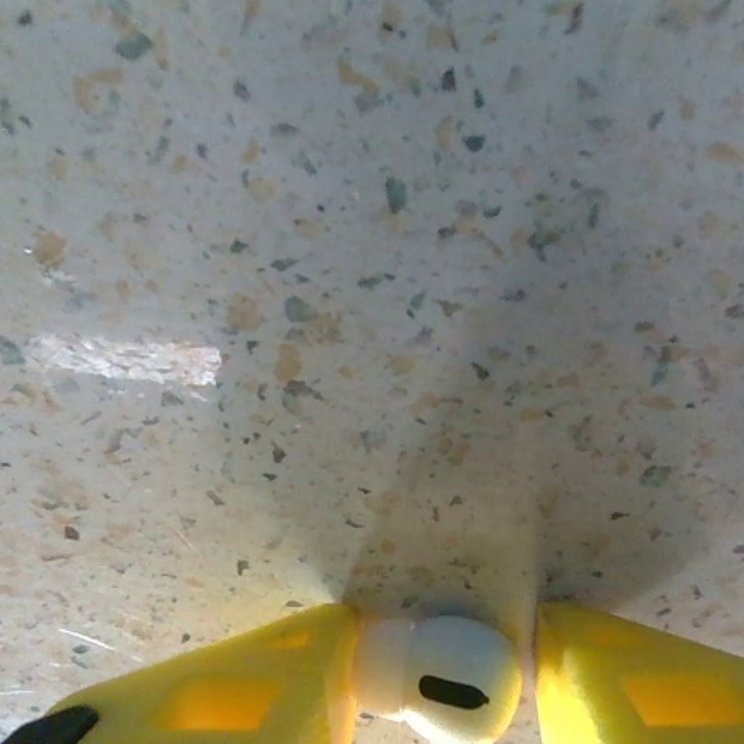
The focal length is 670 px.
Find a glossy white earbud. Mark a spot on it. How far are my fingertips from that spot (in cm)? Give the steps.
Where the fingertips would meet: pixel (446, 636), depth ~ 9.3 cm
Glossy white earbud: pixel (443, 676), depth ~ 8.5 cm
Ahead = object depth - fingertip depth = 8.5 - 9.3 = -0.8 cm
Right of the fingertips ~ -0.1 cm
Down from the fingertips ~ 0.2 cm
Total distance = sqrt(ahead**2 + right**2 + down**2) = sqrt((-0.8)**2 + (-0.1)**2 + 0.2**2) = 0.8 cm
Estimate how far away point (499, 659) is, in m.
0.086
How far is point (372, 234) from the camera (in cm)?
6.6
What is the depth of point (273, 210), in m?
0.065
